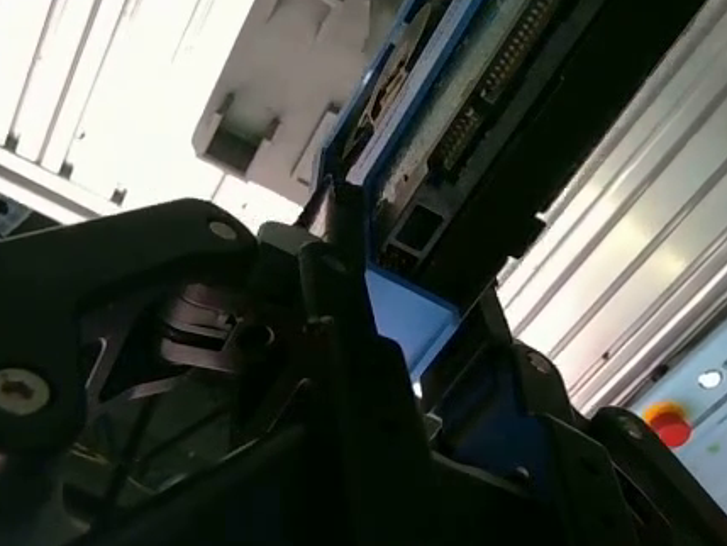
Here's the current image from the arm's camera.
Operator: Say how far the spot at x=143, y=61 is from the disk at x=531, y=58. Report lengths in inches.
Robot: approx 15.3in
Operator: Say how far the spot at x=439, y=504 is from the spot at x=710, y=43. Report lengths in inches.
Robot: approx 17.9in
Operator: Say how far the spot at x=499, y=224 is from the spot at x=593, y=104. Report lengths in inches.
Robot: approx 1.0in
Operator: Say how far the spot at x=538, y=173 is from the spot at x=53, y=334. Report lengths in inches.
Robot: approx 3.2in
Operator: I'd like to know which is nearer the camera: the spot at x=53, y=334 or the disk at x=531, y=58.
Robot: That's the spot at x=53, y=334.
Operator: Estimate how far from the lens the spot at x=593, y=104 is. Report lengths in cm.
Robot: Depth: 11.1cm.
